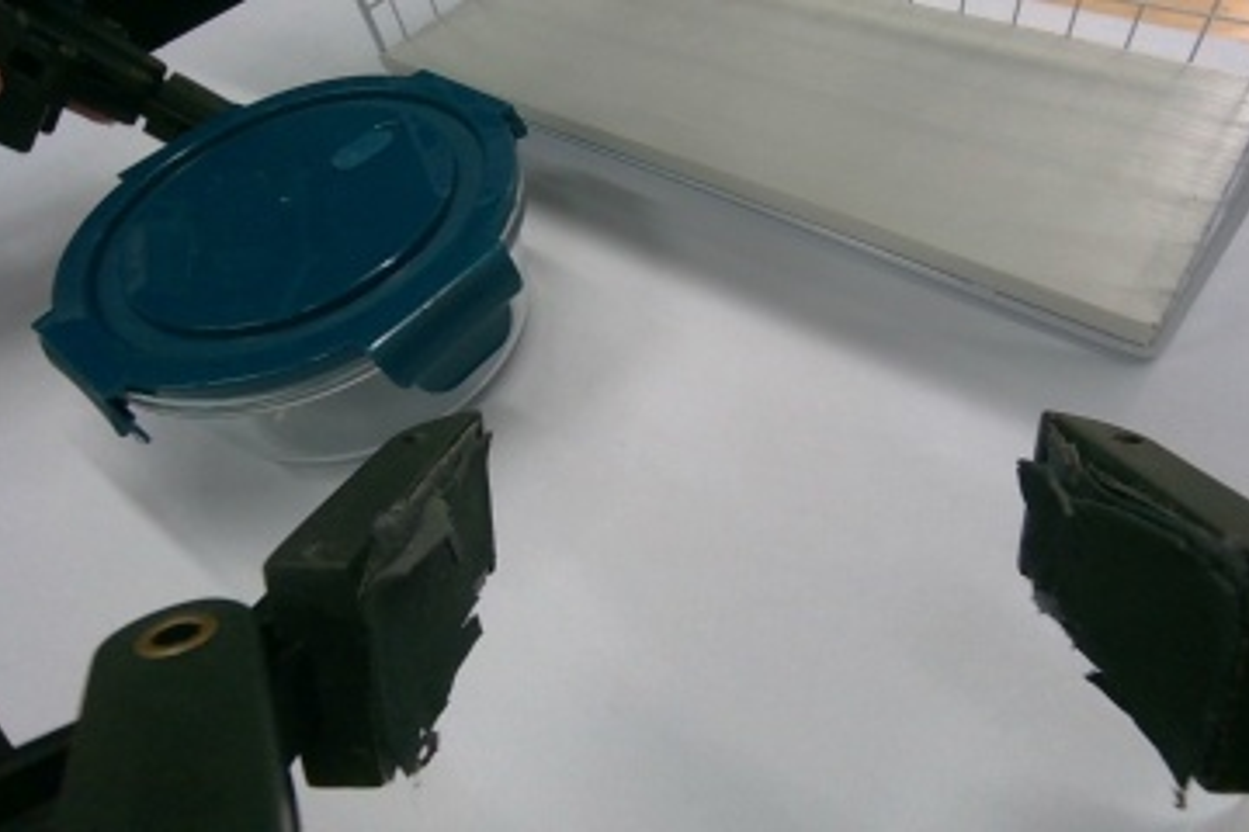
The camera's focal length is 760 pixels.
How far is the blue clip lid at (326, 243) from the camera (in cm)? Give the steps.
True span ≈ 14.4 cm
Edge pixels: (58, 280), (518, 218)
Span in pixels = √((518 - 58)² + (280 - 218)²) = 464 px
Depth = focal length × true span / span in pixels = 760 × 14.4 / 464 = 23.6 cm
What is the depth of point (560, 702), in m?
0.21
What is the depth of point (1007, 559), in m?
0.21
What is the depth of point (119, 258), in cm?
23.2
